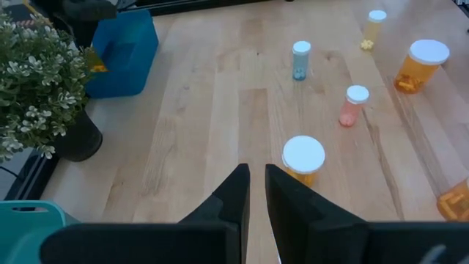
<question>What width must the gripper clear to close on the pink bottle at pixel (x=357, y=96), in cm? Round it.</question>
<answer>2 centimeters</answer>
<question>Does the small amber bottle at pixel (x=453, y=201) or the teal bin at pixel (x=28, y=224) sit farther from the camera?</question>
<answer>the teal bin</answer>
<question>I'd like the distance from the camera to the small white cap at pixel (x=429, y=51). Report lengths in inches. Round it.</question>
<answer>12 inches</answer>
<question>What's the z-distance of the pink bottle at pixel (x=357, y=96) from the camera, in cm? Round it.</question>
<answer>30 centimeters</answer>
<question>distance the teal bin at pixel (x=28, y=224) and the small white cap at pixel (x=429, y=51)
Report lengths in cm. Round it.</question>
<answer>57 centimeters</answer>
